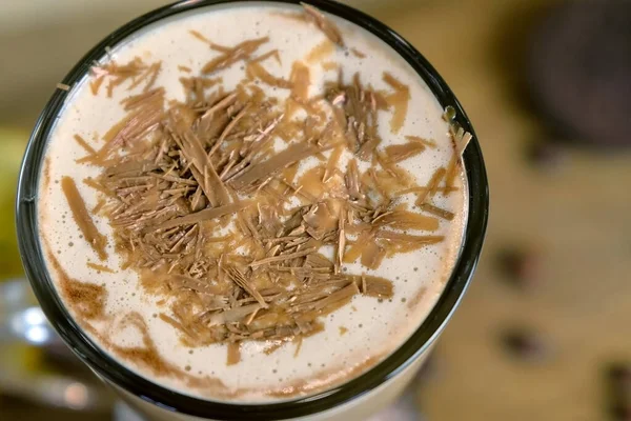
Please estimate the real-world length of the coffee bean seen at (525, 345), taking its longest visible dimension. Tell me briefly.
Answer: close to 1.1cm
